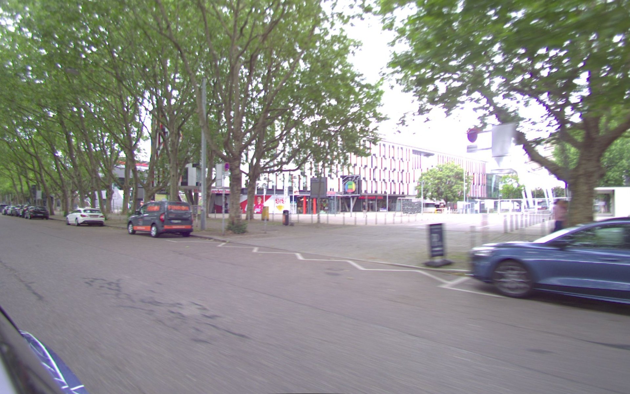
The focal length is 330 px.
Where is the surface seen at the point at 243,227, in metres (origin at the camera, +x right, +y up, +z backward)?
(-3.52, -1.60, -17.33)

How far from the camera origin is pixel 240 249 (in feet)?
40.3

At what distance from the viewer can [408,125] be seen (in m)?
17.5

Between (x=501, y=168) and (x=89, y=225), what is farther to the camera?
(x=89, y=225)

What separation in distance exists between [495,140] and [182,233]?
549 inches

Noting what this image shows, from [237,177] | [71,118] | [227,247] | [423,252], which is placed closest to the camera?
[423,252]

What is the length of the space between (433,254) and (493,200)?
55.4 meters

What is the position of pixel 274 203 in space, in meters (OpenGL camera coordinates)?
(-6.39, -1.34, -58.00)

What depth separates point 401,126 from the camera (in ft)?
54.7

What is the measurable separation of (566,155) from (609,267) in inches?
168

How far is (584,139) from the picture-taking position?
13.5 m

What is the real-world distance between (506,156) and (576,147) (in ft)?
34.2

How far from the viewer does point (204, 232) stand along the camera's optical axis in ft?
62.2

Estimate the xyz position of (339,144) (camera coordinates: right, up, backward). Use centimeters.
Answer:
(252, 425, -2799)

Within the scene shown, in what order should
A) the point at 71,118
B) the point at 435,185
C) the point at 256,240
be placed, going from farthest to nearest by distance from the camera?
the point at 435,185 → the point at 71,118 → the point at 256,240

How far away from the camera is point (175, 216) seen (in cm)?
1599

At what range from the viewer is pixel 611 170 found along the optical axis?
51460mm

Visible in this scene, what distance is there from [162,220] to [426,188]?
65402mm

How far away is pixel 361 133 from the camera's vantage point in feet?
83.4

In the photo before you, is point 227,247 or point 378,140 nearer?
point 227,247

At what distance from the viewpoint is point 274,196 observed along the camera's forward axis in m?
57.2

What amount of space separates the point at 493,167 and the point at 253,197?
21.8 m

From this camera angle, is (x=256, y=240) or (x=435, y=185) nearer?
(x=256, y=240)
